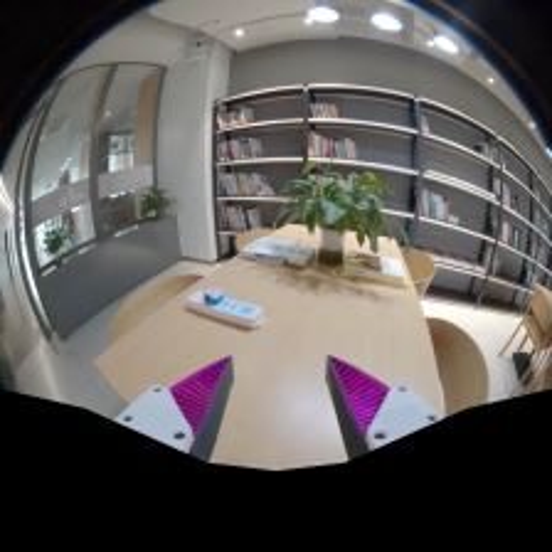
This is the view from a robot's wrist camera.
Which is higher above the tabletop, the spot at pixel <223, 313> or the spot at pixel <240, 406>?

the spot at pixel <223, 313>

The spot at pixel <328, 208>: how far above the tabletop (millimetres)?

221 millimetres

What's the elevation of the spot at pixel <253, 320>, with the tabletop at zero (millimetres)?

26 millimetres

